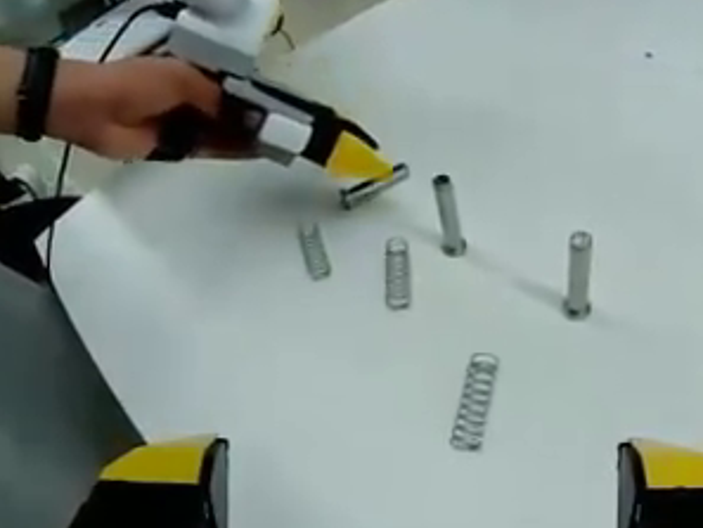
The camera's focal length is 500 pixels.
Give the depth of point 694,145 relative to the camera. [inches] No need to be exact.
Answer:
13 in
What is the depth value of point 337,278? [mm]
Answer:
345 mm
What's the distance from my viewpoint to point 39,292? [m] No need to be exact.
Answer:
0.44 m
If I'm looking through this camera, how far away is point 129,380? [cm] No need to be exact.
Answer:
33 cm
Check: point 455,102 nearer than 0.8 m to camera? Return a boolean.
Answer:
true
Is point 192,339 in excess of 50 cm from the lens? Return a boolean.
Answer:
false
